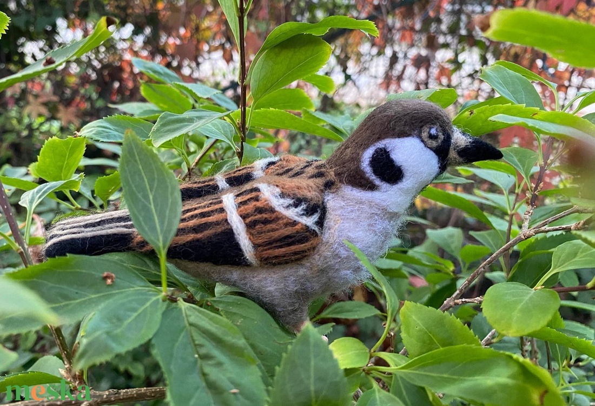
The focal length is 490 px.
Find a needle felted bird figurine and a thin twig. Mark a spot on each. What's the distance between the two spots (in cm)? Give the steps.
Needle felted bird figurine: at (298, 210), depth ≈ 13.3 cm
Thin twig: at (512, 244), depth ≈ 15.3 cm
Difference across the image ≈ 6.8 cm
Depth difference = 15.3 - 13.3 = 2.0 cm
Distance = √(difference across the image² + depth difference²) = √(6.8² + 2.0²) = 7.1 cm
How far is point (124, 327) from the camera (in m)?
0.10
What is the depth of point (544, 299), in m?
0.12
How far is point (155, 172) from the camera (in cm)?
10.7
